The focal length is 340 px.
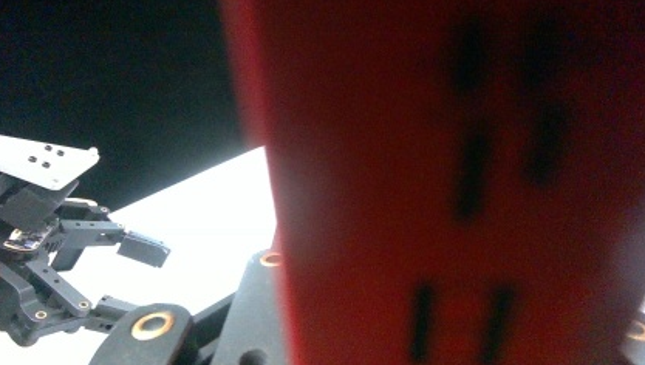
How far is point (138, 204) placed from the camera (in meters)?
0.418

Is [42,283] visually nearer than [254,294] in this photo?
No

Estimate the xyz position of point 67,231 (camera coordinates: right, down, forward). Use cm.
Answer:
(-18.6, 3.6, 24.2)

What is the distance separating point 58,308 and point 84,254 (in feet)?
0.534

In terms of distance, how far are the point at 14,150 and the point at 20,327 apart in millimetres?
101

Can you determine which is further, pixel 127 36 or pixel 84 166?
pixel 127 36

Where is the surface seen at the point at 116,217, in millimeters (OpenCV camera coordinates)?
(-245, 42, 397)

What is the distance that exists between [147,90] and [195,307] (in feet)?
2.457

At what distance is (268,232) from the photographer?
320 mm

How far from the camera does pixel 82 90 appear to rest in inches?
30.45

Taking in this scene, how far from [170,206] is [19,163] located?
21.3 centimetres

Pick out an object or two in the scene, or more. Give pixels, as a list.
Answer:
- red cover (475, 173)

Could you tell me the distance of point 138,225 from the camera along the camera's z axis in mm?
372

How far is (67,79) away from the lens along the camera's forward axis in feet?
2.476

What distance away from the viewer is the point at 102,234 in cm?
26.8

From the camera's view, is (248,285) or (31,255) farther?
(31,255)

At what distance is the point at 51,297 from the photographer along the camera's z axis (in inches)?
7.81

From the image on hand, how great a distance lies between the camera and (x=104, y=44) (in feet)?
2.520
